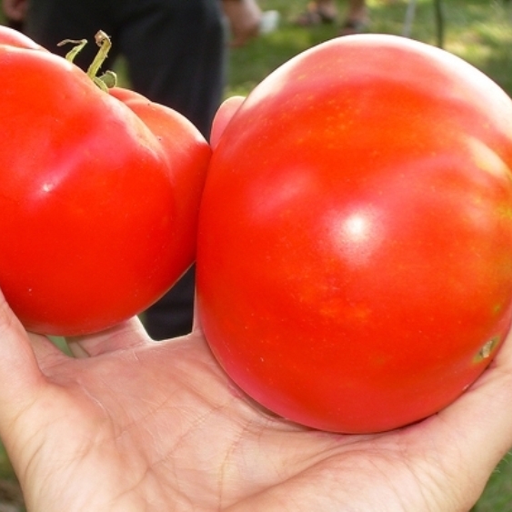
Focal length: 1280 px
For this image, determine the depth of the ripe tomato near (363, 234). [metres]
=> About 0.333 m.
